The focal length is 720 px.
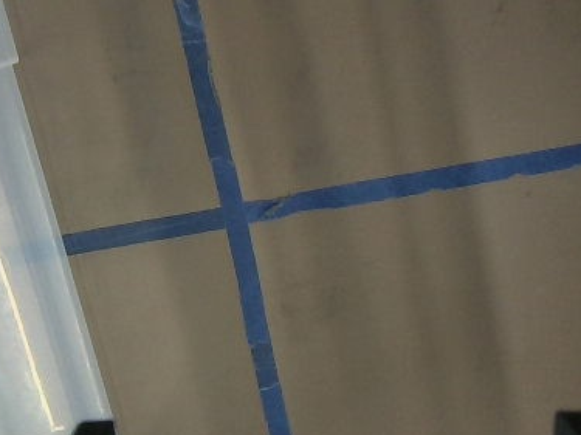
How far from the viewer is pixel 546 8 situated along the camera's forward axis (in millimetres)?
287

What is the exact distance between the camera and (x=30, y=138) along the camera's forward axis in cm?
30.6

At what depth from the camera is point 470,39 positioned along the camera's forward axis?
0.291 metres

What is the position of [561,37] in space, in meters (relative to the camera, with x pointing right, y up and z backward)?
(0.110, 0.073, -0.290)

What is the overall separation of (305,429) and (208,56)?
17.9cm

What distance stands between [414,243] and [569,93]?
0.090m

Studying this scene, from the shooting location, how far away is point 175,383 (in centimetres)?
34.0

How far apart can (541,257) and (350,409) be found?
0.111 m

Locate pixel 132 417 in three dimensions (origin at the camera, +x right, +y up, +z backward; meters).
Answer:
(-0.075, -0.094, -0.345)

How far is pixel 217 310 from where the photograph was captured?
0.329 m

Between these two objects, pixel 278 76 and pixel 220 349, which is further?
pixel 220 349

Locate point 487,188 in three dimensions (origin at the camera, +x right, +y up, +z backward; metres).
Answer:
(0.084, 0.013, -0.309)

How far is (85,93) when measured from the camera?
0.301 metres

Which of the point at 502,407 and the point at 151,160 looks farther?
the point at 502,407

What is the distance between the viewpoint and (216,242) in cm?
31.9

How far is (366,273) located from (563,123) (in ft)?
0.343

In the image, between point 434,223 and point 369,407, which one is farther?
point 369,407

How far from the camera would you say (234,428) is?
346 millimetres

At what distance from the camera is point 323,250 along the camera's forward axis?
319mm

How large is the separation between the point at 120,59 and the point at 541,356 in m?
0.227
